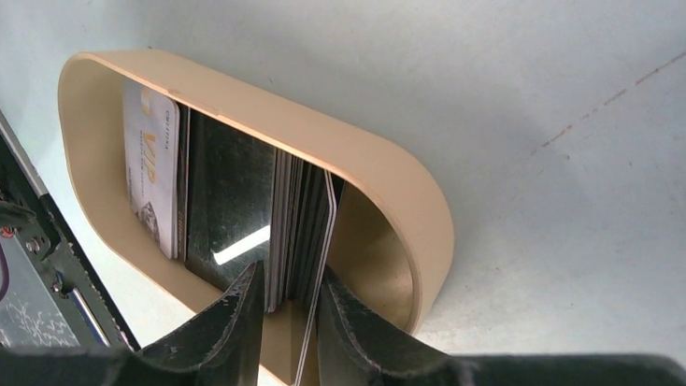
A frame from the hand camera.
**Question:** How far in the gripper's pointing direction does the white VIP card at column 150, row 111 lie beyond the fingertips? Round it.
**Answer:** That'd be 7 centimetres.

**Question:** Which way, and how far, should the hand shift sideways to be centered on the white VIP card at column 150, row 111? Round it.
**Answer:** My estimate is 6 centimetres left.

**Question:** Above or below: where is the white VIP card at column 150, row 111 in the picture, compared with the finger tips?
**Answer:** In the picture, the white VIP card at column 150, row 111 is above the finger tips.

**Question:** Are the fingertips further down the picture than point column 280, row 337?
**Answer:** No.

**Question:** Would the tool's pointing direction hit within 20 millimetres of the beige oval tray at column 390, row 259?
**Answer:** No.

